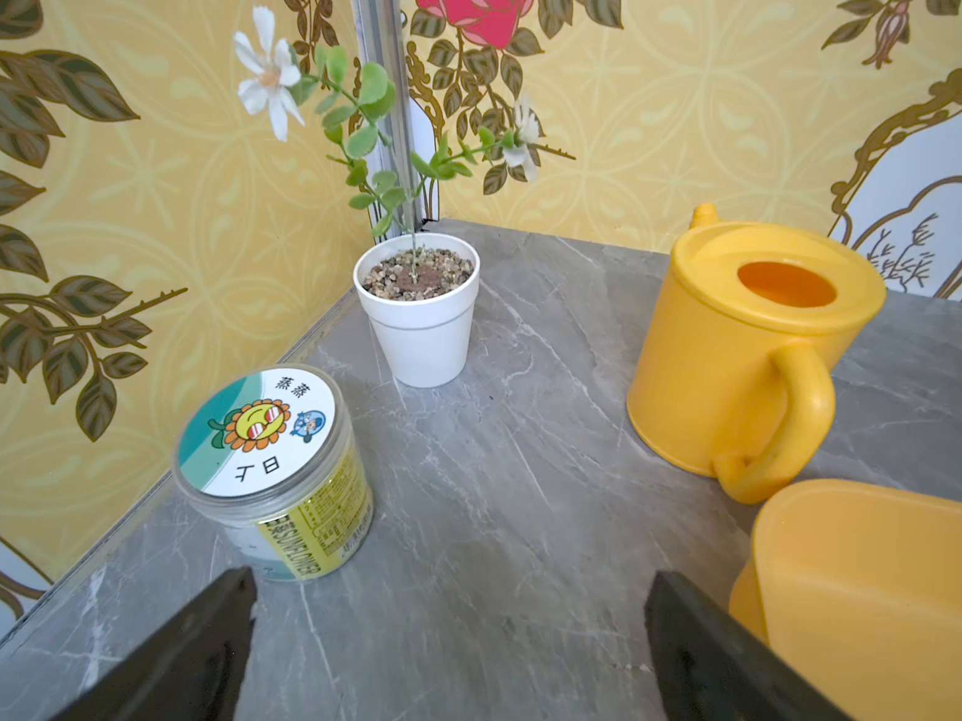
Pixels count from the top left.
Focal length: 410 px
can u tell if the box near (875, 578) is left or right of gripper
right
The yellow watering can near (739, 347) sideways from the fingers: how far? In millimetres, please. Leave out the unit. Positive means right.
141
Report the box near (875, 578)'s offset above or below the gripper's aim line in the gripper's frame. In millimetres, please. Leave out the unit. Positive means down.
89
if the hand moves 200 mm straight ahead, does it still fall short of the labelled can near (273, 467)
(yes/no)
No.
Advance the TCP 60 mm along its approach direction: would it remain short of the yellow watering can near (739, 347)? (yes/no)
Yes.
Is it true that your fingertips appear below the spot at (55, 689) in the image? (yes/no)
No.
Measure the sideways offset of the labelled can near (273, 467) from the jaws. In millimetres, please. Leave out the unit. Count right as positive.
-74
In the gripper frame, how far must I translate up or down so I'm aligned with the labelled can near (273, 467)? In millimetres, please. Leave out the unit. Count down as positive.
32
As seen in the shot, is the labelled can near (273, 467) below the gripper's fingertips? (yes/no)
No.
